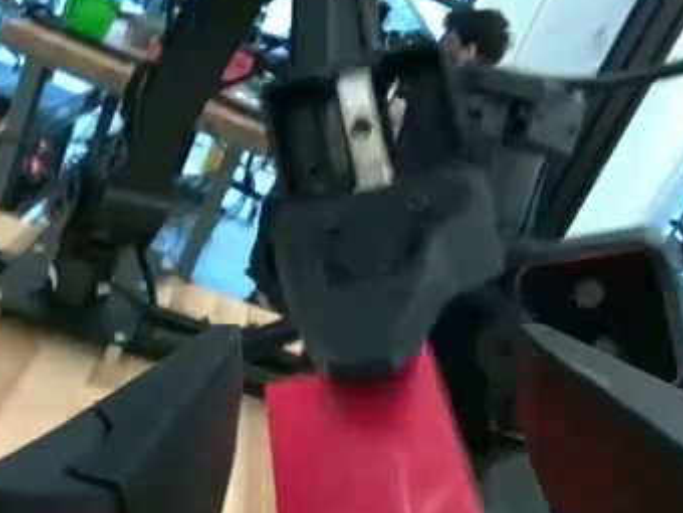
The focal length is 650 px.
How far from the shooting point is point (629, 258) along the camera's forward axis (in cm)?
19.2

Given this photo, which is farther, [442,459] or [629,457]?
[442,459]

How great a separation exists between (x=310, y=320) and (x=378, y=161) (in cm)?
6.7

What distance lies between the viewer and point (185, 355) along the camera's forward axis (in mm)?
92

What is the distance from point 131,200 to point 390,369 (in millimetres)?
451

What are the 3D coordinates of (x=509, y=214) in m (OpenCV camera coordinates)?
(0.067, -0.017, 0.260)

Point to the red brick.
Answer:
(374,481)

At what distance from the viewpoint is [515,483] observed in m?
0.180

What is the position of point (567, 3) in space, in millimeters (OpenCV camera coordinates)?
(1376, -1543, 3940)

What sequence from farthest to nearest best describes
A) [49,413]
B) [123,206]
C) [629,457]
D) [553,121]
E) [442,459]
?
1. [123,206]
2. [49,413]
3. [553,121]
4. [442,459]
5. [629,457]

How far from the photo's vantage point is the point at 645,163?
3.990m

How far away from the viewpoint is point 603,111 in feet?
1.783

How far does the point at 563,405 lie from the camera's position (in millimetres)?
89

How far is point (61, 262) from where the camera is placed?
0.558 m

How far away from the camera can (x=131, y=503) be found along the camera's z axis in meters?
0.060

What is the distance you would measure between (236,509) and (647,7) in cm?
50.2

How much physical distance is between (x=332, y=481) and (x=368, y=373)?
0.74 inches

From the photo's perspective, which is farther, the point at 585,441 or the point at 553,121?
the point at 553,121
